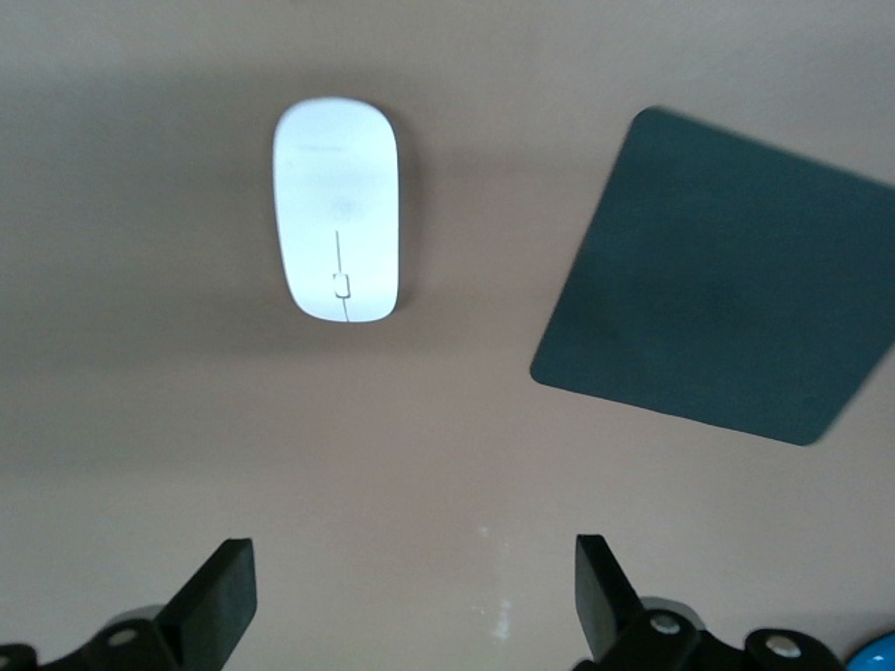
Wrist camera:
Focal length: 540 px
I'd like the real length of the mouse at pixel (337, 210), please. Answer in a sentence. At its longest, the mouse at pixel (337, 210) measures roughly 11.1 centimetres.
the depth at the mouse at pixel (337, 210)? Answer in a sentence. The camera is separated from the mouse at pixel (337, 210) by 25.8 centimetres.
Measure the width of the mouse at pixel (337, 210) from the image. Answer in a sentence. To fit around the mouse at pixel (337, 210), the fingers should spread 5.9 centimetres.
